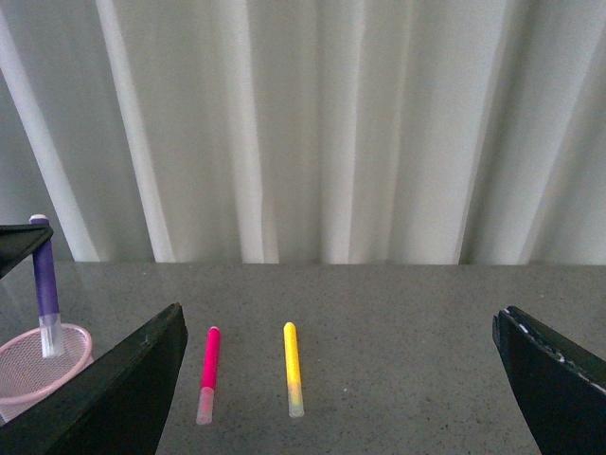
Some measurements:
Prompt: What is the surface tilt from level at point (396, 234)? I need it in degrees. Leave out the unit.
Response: 87

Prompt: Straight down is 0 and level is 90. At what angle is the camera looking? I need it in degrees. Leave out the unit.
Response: 62

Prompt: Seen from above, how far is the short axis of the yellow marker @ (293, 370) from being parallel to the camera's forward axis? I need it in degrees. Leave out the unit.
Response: 85

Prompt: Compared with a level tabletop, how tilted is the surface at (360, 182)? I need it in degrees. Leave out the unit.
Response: 89

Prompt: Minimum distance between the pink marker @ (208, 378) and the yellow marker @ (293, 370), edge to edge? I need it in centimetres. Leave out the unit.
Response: 8.0

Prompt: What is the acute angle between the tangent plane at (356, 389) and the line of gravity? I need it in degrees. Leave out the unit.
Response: 90

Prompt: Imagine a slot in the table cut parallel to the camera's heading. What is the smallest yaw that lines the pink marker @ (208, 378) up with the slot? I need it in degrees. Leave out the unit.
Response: 5

